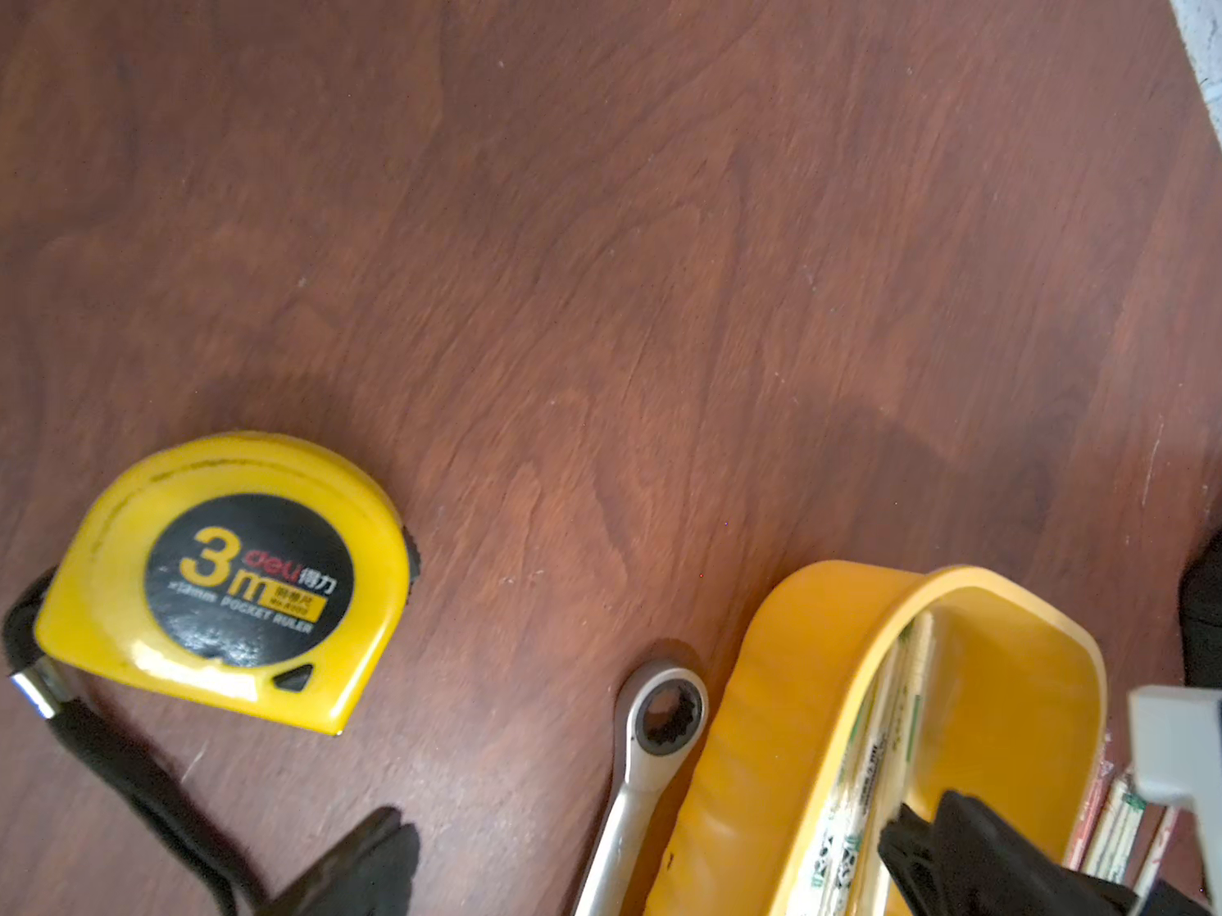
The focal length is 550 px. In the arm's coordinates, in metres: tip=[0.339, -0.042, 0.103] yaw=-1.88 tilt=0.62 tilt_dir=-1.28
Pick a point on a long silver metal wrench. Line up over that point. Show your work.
Long silver metal wrench: pixel (638, 767)
Where the gripper would land: (540, 636)
Gap right in the picture: about 0.029 m
Gap up in the picture: about -0.046 m
Picture right, in the arm's axes = (cos(yaw), sin(yaw)) = (cos(-1.88), sin(-1.88)) = (-0.304, -0.953)
Picture up, in the arm's axes = (-sin(yaw), cos(yaw)) = (0.953, -0.304)
Move = gap right * picture right + gap up * picture up = 0.029 * (-0.304, -0.953) + (-0.046) * (0.953, -0.304) = (-0.053, -0.014) m
Goal = tip + move = (0.339, -0.042) + (-0.053, -0.014) = (0.286, -0.056) m
Distance to move = sqrt((-0.053)^2 + (-0.014)^2) = 0.055 m
Lined up already (within 0.02 m)? 0.055 >= 0.02, so no
